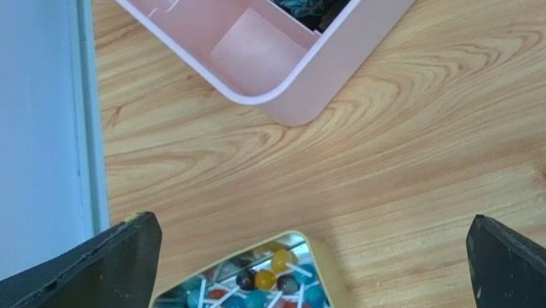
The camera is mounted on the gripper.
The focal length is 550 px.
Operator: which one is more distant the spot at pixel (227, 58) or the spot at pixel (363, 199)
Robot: the spot at pixel (227, 58)
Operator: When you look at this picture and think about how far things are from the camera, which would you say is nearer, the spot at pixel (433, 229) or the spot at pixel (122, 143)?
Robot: the spot at pixel (433, 229)
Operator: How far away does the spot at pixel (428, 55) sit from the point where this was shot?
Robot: ~38.6 cm
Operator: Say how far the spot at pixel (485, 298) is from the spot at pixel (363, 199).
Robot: ~24.8 cm
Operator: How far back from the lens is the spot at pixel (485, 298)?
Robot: ~12.9 cm
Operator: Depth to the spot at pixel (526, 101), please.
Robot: ~35.3 cm
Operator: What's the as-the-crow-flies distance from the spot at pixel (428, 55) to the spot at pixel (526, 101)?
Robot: ~7.4 cm
